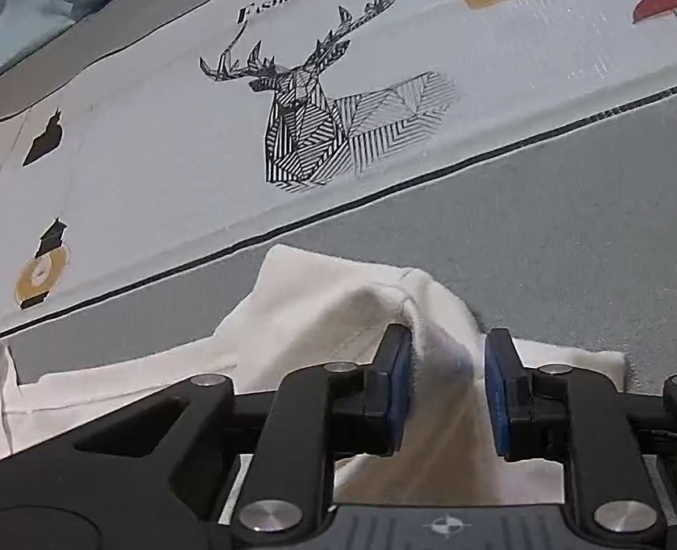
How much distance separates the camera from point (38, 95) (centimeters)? 65.3 cm
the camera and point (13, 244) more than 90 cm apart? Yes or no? No
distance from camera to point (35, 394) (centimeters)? 35.7 cm
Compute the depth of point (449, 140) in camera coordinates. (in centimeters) 31.5 cm
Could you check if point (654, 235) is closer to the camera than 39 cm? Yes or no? Yes
